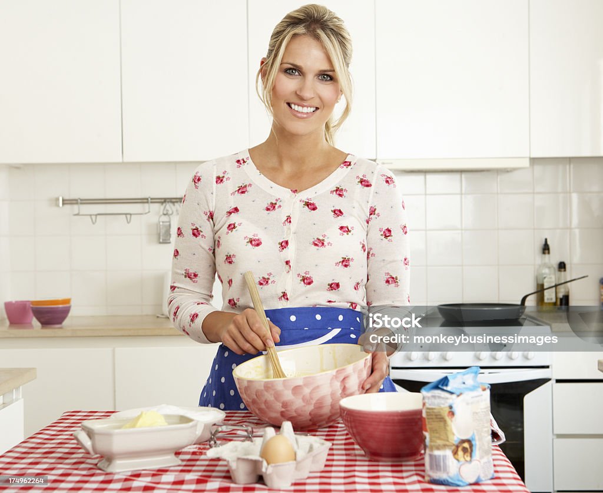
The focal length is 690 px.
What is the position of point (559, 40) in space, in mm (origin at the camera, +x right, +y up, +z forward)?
(988, 788, 2662)

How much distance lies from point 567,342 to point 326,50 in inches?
61.4

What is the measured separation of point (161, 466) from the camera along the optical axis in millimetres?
862

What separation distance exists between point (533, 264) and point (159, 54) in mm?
1778

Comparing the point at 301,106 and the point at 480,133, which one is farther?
the point at 480,133

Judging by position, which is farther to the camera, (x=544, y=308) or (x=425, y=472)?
(x=544, y=308)

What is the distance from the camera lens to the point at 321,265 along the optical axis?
1.33m

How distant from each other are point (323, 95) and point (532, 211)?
193 cm

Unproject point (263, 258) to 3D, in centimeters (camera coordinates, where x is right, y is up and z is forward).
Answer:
(-7, -2, 134)

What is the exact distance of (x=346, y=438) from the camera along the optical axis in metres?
0.99

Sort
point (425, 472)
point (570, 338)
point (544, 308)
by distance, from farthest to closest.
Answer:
point (544, 308) > point (570, 338) > point (425, 472)

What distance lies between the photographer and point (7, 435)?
1643 millimetres

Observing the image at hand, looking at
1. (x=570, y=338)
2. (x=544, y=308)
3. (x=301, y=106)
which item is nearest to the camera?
(x=301, y=106)

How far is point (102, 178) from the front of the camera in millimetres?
3016

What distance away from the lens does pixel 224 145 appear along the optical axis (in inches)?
105

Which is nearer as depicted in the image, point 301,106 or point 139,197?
point 301,106

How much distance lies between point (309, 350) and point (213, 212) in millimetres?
395

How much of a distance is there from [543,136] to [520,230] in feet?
1.59

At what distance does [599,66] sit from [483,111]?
477mm

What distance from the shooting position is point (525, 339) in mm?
2439

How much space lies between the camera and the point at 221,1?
104 inches

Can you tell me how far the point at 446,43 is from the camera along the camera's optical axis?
8.71 ft

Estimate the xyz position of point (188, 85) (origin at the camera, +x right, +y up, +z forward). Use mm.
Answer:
(-432, 619, 2662)
